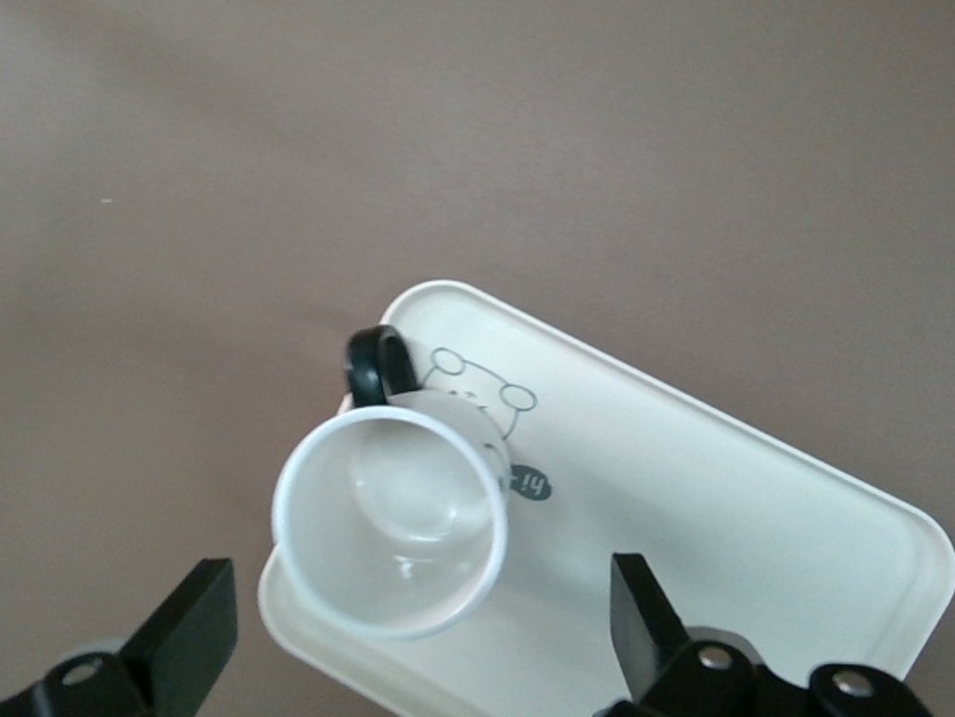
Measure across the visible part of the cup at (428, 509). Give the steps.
Physical span ≈ 9.3 cm
Edge pixels: (301, 444), (506, 550)
Apparent span = √((506 - 301)² + (550 - 444)²) = 231 px
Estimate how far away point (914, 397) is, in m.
0.311
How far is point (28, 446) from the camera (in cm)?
36.9
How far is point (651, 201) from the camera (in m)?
0.323
